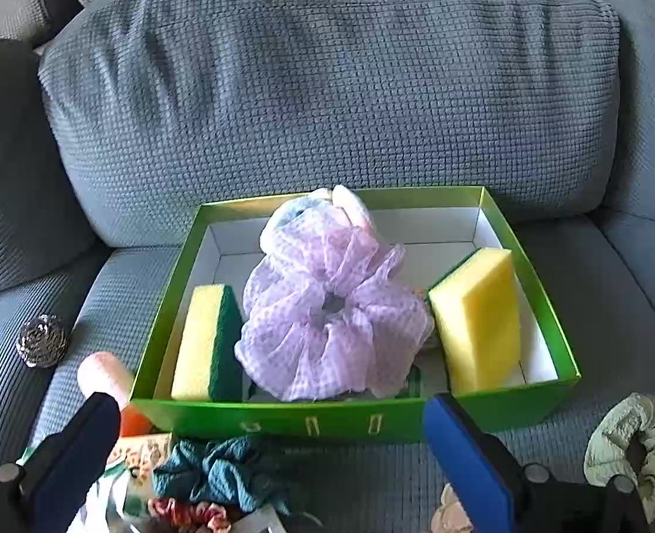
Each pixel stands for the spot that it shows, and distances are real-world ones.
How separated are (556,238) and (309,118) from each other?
1.008 ft

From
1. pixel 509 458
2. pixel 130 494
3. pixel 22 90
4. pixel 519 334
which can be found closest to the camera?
pixel 509 458

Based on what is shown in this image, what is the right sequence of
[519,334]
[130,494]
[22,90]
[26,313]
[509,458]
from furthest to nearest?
[26,313]
[22,90]
[519,334]
[130,494]
[509,458]

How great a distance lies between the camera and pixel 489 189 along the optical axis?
32.3cm

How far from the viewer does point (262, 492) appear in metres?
0.169

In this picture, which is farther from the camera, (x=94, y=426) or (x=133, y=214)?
(x=133, y=214)

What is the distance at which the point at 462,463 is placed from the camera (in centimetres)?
8.2

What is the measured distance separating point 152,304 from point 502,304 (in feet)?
1.008

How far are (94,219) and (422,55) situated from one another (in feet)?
1.268

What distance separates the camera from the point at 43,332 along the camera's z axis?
0.934 feet

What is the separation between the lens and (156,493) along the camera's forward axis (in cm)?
16.6

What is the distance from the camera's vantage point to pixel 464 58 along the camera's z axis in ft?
0.870

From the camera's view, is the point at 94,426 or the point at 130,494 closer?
the point at 94,426

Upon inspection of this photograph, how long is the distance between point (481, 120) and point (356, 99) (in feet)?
0.370

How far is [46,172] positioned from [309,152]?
0.315 metres

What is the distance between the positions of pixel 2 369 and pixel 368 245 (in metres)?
0.402

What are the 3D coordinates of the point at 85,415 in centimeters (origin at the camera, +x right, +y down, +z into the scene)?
(-6.6, 4.1, 7.8)

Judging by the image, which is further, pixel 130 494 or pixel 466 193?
pixel 466 193

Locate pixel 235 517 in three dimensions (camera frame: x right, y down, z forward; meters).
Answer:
(-0.049, 0.146, 0.169)

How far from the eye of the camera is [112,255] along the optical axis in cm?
40.9

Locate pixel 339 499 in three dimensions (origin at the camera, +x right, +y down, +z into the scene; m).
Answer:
(0.012, 0.144, 0.195)

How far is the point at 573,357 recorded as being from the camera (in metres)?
0.180

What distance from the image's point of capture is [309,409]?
178 millimetres
